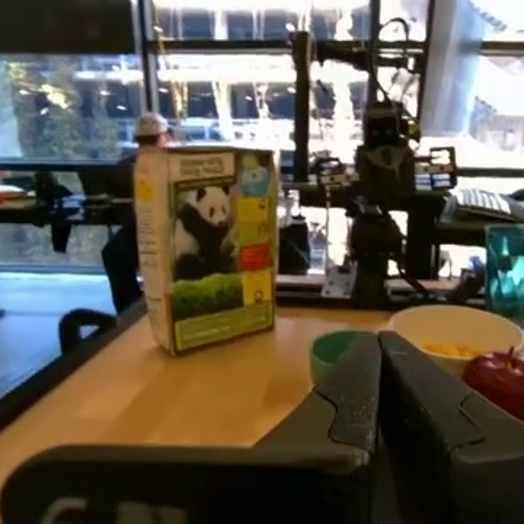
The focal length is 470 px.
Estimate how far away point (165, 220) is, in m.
0.58
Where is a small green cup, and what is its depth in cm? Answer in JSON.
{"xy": [328, 347], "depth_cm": 44.8}
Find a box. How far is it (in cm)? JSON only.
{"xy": [204, 187], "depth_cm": 60.4}
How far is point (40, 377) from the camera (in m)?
0.53
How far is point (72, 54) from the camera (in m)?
3.46
